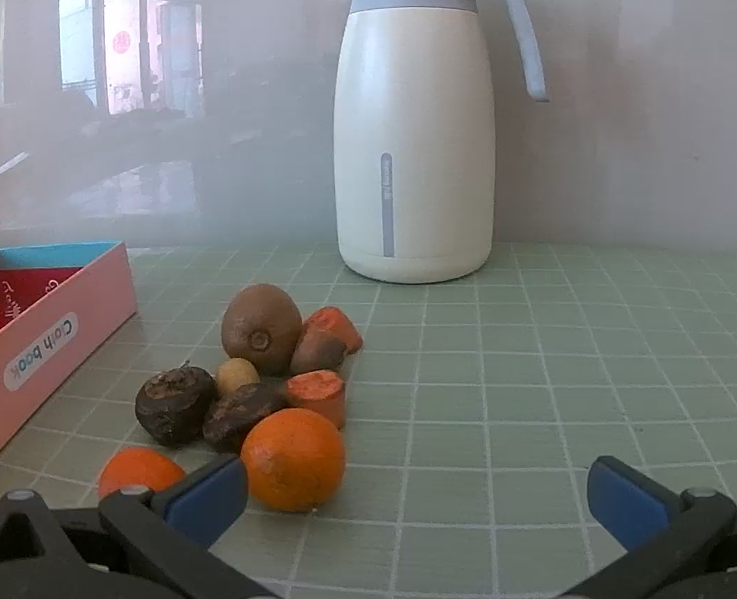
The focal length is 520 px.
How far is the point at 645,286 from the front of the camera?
38.1 cm

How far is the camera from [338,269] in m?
0.441

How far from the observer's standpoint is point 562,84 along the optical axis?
17.09 inches

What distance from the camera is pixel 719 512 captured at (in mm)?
68

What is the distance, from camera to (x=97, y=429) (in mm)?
254

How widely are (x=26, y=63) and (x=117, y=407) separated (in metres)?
0.525

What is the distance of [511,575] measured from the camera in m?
0.164

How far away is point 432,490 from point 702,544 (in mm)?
155

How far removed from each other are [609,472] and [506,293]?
0.276 m

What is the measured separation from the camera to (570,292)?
375 millimetres

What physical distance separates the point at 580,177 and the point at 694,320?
0.194m

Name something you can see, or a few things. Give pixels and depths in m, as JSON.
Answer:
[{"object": "dark lumps", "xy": [175, 398], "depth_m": 0.237}, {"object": "small orange", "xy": [140, 471], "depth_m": 0.176}]

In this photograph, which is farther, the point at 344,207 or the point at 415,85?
the point at 344,207

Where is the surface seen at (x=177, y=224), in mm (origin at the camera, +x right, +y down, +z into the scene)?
(-215, -86, 561)

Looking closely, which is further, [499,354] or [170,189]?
[170,189]

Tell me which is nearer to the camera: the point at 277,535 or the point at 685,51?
the point at 277,535

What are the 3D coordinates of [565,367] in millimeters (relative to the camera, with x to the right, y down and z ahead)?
(113, 39, 286)

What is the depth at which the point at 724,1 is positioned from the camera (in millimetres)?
361
